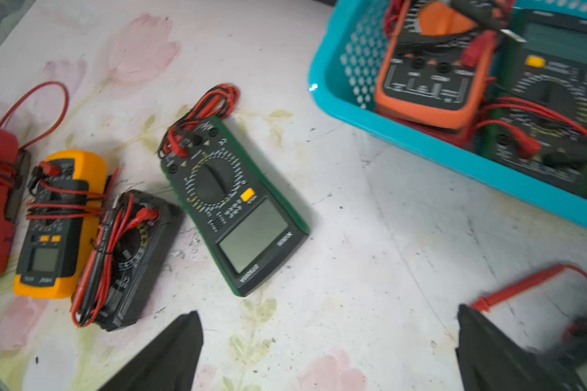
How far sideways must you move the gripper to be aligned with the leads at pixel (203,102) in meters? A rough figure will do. 0.15 left
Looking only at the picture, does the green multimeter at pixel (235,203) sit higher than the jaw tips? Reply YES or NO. YES
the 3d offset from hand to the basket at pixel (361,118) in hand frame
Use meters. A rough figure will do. 0.02 right, then 0.03 up, then 0.13 forward
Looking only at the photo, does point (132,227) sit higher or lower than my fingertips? higher
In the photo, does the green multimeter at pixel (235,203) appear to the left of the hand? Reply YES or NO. YES
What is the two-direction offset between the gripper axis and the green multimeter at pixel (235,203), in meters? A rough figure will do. 0.09 left, then 0.07 down
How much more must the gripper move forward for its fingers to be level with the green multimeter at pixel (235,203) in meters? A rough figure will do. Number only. 0.17
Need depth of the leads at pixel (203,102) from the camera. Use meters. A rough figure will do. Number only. 0.34
